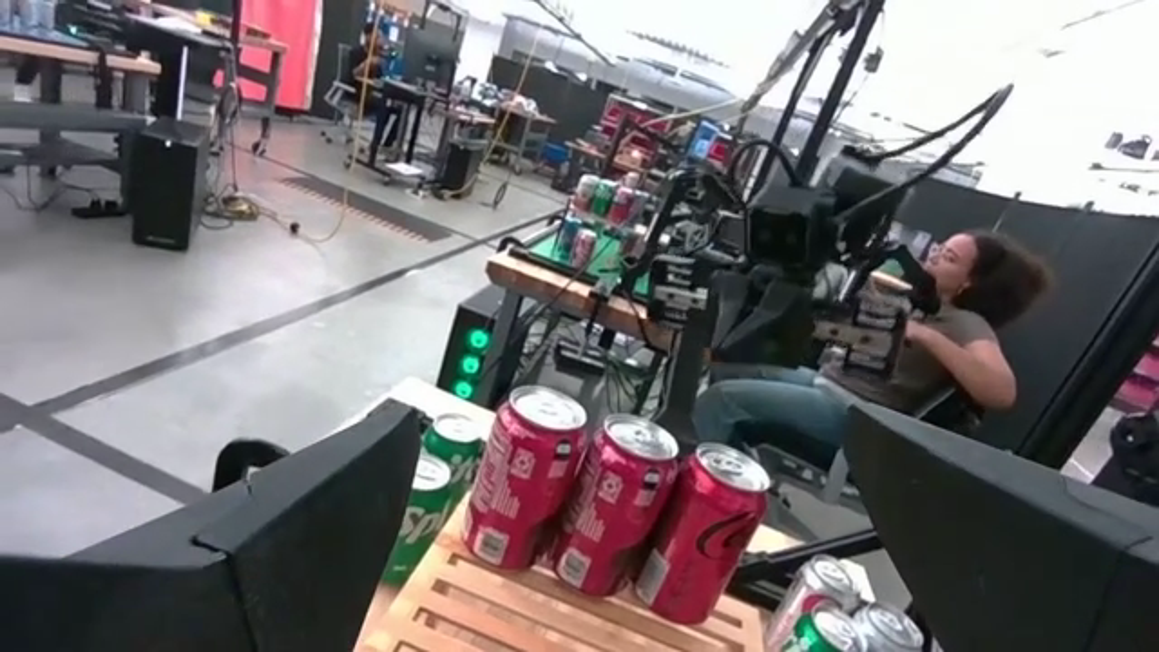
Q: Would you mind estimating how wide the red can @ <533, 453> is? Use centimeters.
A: roughly 6.3 cm
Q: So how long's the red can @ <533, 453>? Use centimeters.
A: roughly 13.0 cm
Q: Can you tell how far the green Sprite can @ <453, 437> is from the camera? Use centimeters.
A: roughly 62.8 cm
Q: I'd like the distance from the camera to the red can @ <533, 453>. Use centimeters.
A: roughly 38.5 cm
